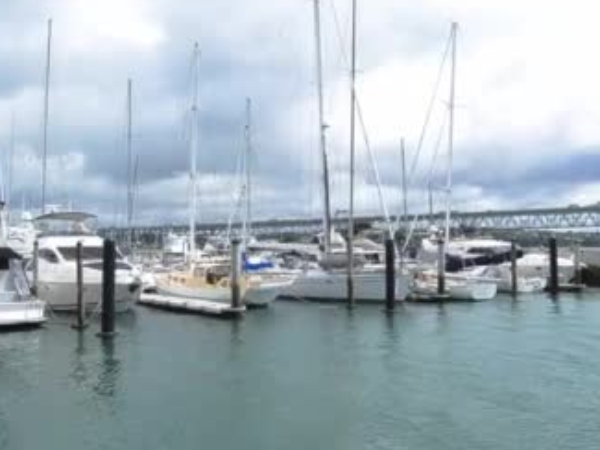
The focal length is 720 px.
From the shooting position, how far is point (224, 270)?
44.2 metres

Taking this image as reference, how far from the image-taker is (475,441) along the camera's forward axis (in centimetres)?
1486

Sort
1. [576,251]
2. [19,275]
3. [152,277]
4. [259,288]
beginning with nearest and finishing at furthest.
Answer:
[19,275], [259,288], [152,277], [576,251]

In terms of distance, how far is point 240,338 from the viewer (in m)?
29.9

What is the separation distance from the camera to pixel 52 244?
37226mm

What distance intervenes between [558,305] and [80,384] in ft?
105

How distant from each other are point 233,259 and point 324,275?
10.8 metres

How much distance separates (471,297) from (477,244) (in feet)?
59.6

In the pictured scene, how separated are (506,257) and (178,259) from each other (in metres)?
30.4

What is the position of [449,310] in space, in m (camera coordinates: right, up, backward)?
(8.47, -4.85, -40.23)

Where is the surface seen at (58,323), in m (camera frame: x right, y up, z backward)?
(-10.91, -4.46, -33.14)

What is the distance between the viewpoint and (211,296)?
3852 cm

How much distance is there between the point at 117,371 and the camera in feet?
74.7

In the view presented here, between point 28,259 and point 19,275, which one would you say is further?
point 28,259

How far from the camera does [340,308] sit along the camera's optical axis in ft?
137

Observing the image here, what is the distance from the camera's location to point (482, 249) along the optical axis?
206 feet

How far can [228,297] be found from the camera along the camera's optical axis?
3760 cm

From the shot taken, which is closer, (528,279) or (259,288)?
(259,288)

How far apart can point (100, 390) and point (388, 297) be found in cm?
2234

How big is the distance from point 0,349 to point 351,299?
20.5 metres

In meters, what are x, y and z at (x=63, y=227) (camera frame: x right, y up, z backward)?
(-14.47, -0.16, -44.81)

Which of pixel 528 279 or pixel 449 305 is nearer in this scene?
pixel 449 305

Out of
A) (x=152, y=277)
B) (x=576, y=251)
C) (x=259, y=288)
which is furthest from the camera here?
(x=576, y=251)
